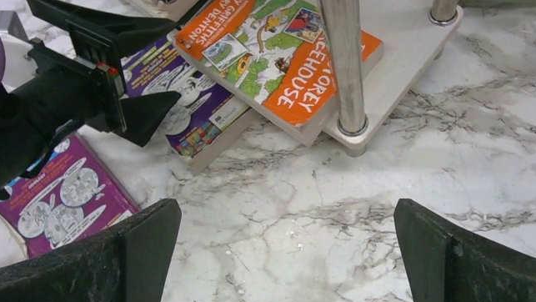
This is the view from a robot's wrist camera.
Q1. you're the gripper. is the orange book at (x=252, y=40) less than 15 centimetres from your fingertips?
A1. Nope.

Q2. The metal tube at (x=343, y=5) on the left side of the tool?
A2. Nope.

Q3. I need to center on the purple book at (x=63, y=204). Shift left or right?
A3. left

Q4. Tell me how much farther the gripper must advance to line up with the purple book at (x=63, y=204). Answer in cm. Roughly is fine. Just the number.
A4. 16

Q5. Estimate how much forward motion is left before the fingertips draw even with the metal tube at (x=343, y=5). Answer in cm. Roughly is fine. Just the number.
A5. 12

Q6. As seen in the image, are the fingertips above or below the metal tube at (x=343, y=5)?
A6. Below.

